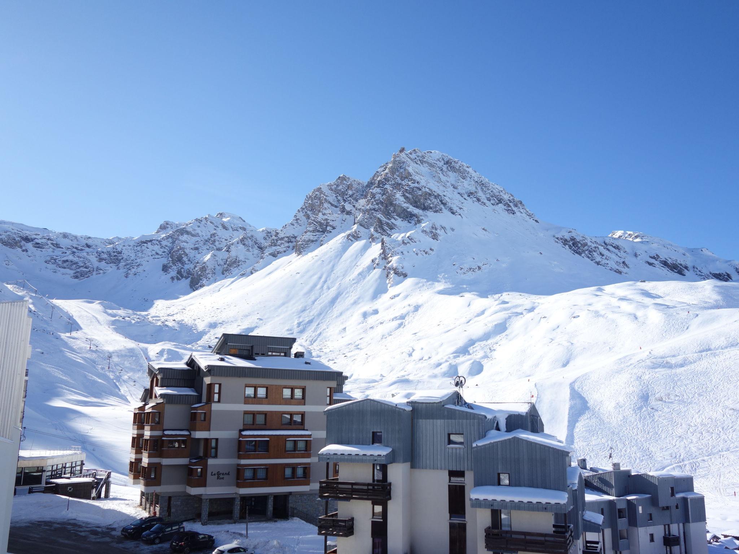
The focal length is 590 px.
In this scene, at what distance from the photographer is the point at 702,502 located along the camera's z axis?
4822 centimetres

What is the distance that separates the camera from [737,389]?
7338 cm

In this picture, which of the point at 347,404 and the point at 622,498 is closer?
the point at 347,404

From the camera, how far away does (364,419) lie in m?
34.7

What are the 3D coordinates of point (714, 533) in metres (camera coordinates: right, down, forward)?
(30.19, 22.42, 51.25)

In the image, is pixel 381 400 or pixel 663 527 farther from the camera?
pixel 663 527

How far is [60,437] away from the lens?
234 ft

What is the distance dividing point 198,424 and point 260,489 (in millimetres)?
6841

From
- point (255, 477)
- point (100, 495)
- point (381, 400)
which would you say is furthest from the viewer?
point (100, 495)

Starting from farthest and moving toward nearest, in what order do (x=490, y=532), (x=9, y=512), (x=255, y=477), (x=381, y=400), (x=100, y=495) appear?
(x=100, y=495) → (x=255, y=477) → (x=381, y=400) → (x=490, y=532) → (x=9, y=512)

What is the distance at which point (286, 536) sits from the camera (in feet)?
130

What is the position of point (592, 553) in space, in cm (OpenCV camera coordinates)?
(1536, 1905, 4041)

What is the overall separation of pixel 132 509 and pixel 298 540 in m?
17.6

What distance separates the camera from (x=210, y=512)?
4509 centimetres

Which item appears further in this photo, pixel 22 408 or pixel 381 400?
pixel 381 400

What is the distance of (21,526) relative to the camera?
40875 mm

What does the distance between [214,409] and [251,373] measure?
3819 millimetres

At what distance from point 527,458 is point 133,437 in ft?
117

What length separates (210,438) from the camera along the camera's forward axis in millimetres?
44000

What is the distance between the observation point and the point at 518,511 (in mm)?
29656

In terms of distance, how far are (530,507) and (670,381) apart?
2309 inches

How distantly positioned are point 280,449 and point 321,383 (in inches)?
243

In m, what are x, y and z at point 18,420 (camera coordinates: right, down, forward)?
(-13.23, 5.40, 22.06)
